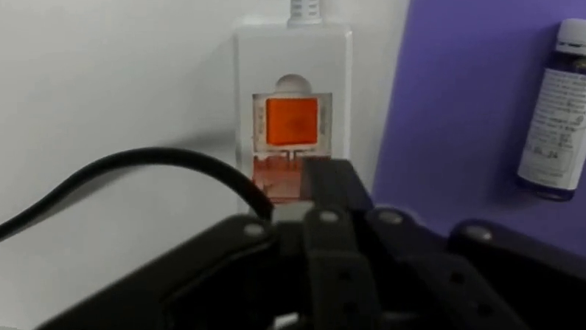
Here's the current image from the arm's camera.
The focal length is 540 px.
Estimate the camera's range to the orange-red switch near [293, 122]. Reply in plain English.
Estimated at 229 mm.
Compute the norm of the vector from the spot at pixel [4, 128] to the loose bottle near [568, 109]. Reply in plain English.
Looks like 266 mm.
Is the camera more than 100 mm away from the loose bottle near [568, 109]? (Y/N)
Y
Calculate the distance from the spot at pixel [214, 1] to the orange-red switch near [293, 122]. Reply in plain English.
Around 73 mm.
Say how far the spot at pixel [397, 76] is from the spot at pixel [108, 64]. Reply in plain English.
Approximately 140 mm.
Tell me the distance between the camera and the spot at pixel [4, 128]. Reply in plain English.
Maybe 265 mm.
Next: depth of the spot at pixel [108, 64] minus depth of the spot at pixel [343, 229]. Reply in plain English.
131 mm behind.
